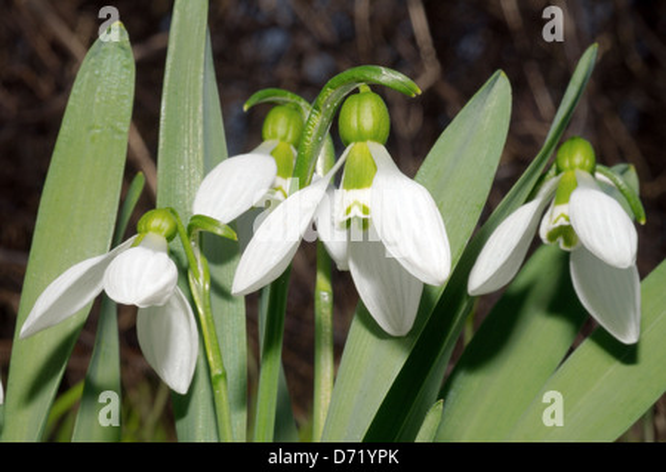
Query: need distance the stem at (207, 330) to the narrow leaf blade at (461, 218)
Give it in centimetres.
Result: 4.3cm
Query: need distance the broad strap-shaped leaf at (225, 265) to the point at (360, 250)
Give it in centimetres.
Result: 2.9cm
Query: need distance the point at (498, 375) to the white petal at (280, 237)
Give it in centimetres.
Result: 5.5cm
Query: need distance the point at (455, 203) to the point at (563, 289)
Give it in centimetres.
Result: 2.8cm
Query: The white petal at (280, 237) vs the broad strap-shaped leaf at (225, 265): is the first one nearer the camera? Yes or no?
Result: Yes
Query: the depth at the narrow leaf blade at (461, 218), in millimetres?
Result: 186mm
